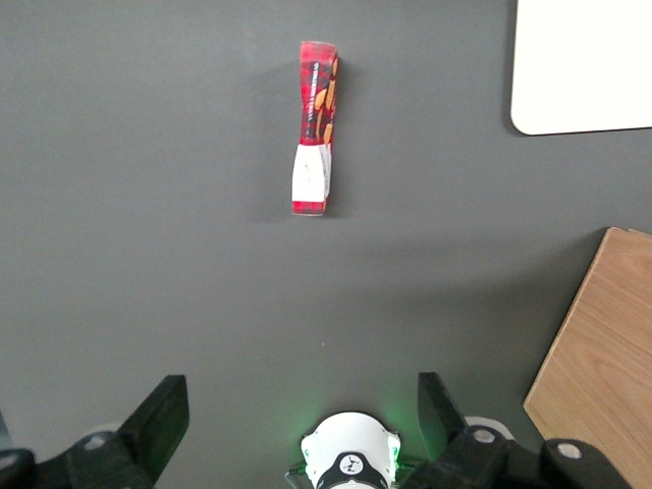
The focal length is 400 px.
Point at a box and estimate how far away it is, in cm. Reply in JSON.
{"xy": [314, 131], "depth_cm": 53.6}
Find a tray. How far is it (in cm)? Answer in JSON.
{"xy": [582, 66], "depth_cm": 55.6}
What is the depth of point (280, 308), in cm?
68.5
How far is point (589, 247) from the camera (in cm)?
63.8
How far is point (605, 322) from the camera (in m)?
0.596
